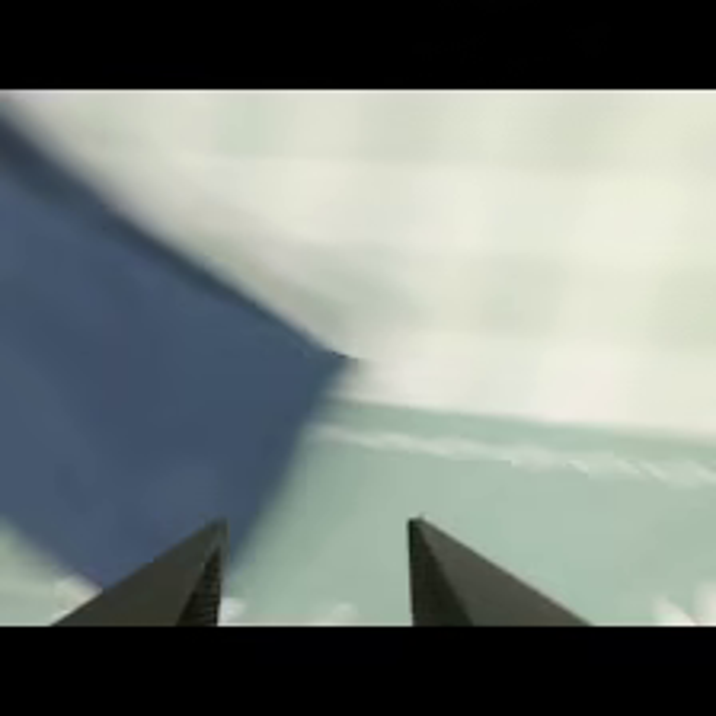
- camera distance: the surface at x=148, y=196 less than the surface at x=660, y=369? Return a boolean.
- False
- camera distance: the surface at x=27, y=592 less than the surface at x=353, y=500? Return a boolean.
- False
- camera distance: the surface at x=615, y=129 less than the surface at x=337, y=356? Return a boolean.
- True
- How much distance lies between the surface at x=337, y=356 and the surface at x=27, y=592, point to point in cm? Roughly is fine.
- 26 centimetres.
